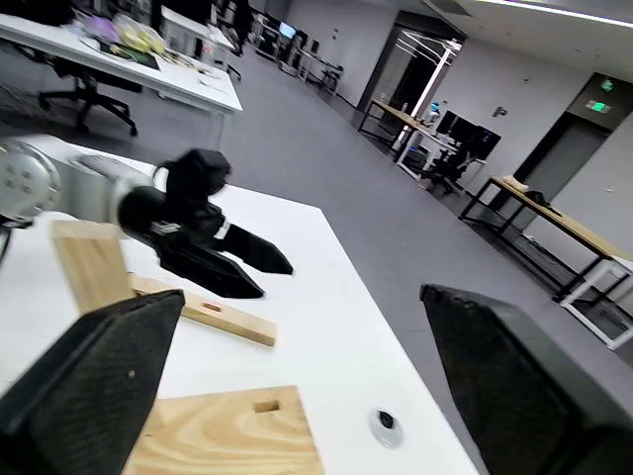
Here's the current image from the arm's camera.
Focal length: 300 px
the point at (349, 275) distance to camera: 68.1 cm
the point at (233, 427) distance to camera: 34.1 cm
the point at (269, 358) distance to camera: 44.2 cm
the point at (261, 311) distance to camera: 50.2 cm
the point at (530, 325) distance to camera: 6.6 cm
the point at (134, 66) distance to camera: 111.4 cm
